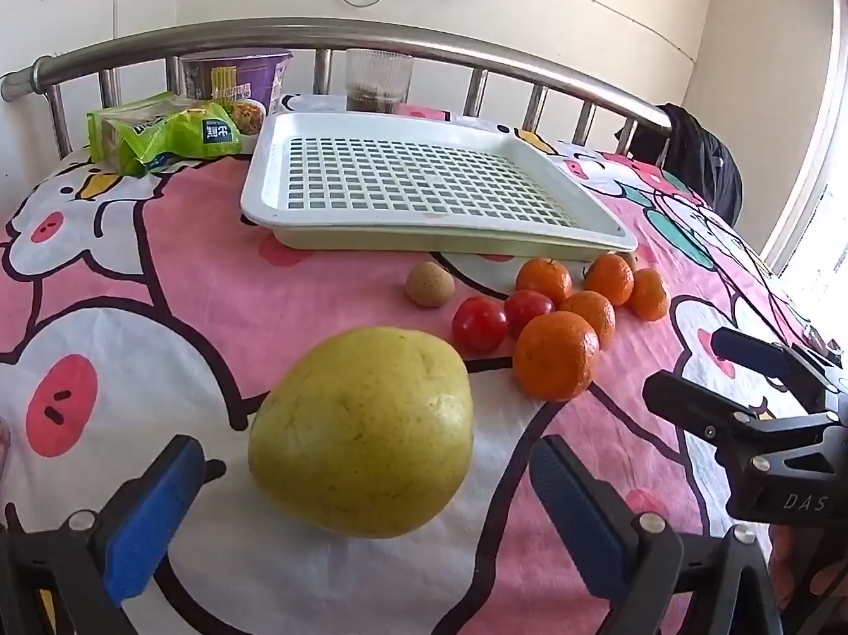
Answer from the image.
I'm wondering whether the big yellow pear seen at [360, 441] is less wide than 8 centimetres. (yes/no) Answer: Yes
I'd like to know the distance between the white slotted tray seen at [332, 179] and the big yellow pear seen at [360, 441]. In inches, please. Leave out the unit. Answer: 10.5
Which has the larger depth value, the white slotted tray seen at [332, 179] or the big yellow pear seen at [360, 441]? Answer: white slotted tray
